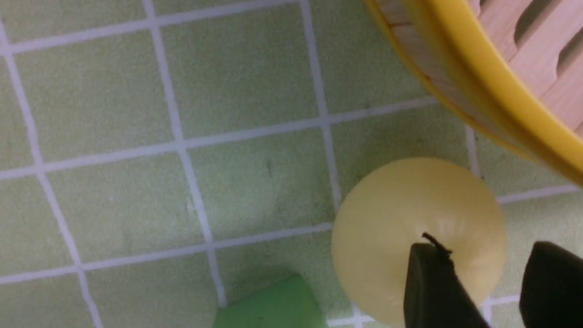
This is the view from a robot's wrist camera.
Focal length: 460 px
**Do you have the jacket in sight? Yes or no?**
No

**the depth at the yellow bun? A rough figure will do. If something is missing from the image, reply "N/A".**
~126 mm

